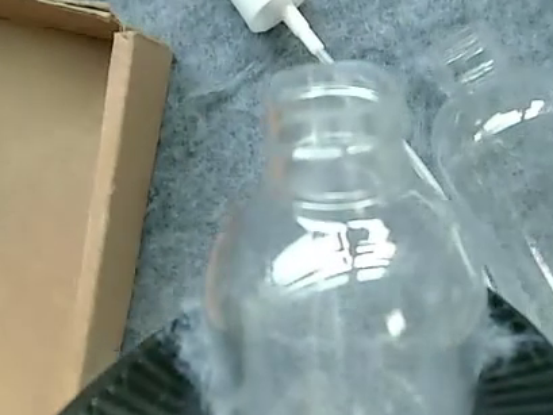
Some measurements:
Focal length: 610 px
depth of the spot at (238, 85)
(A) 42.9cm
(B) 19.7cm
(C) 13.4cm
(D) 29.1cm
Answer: B
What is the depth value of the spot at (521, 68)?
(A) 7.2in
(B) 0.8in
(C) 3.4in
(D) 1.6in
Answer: A
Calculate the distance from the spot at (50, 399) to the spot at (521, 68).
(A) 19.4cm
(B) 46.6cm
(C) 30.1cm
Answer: A
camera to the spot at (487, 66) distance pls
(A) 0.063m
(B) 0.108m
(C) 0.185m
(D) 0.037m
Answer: C
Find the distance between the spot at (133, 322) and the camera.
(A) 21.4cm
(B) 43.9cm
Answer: A
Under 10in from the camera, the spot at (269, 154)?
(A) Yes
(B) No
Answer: A
